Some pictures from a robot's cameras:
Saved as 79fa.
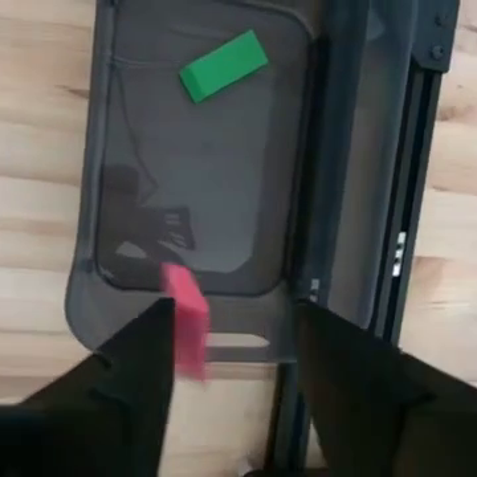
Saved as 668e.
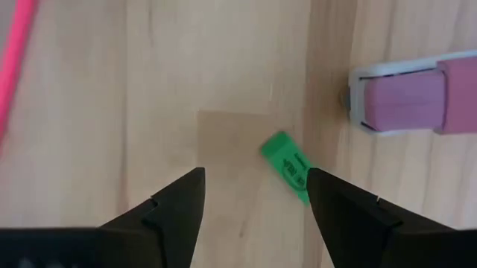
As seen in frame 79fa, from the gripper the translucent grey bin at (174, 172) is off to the left.
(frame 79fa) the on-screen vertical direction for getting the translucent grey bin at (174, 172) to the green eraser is up
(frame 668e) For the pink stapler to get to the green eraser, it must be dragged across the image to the left.
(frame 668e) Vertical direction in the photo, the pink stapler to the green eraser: down.
